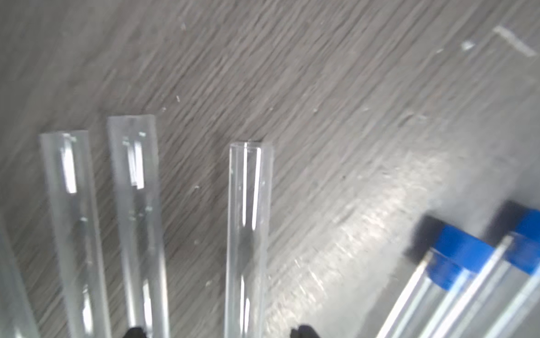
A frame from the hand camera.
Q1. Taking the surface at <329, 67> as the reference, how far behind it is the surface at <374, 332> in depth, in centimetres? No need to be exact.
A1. 2 centimetres.

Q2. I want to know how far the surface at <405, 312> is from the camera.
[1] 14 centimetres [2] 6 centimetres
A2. 1

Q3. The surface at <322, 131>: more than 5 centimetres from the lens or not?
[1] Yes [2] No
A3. 1

